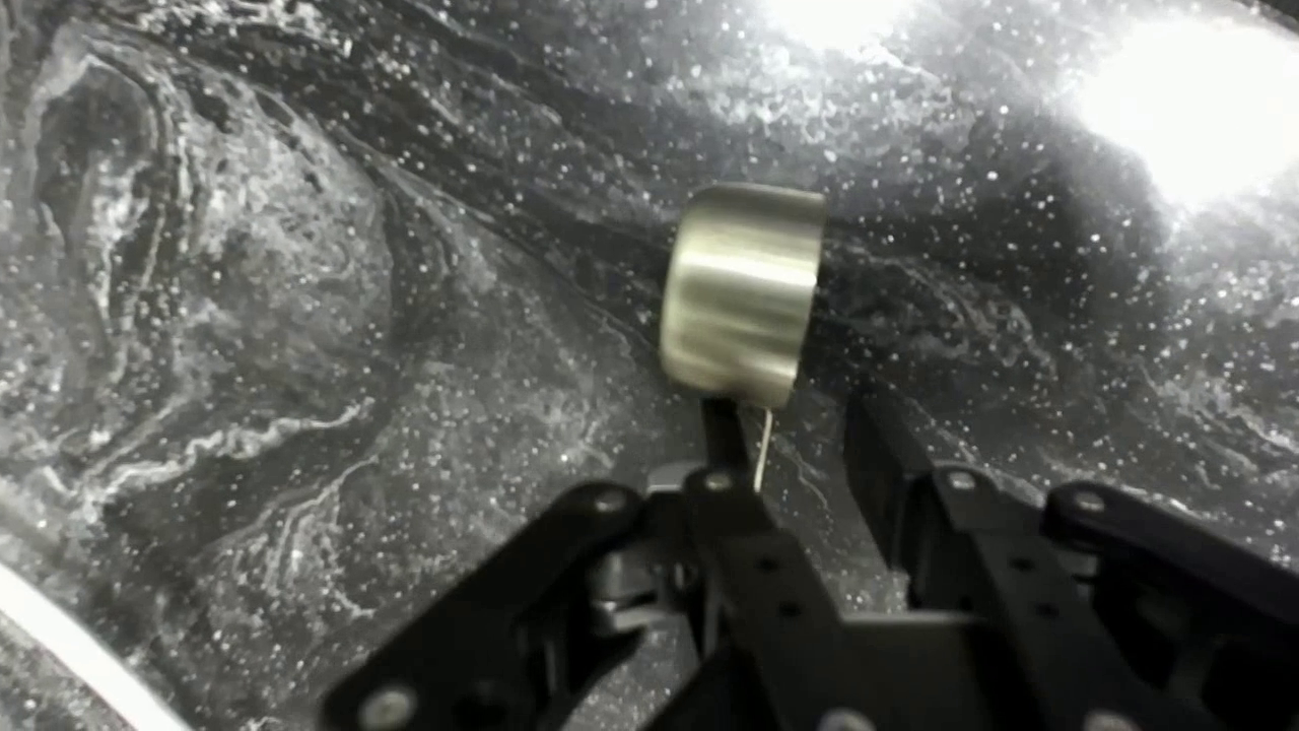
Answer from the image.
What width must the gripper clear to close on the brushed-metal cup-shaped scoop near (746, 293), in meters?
The width of the brushed-metal cup-shaped scoop near (746, 293) is 0.026 meters.
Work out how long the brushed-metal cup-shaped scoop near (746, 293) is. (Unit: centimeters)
The longest measurement of the brushed-metal cup-shaped scoop near (746, 293) is around 4.0 centimeters.
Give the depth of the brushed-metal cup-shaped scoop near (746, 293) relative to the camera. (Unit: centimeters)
The brushed-metal cup-shaped scoop near (746, 293) sits 13.1 centimeters from the camera.
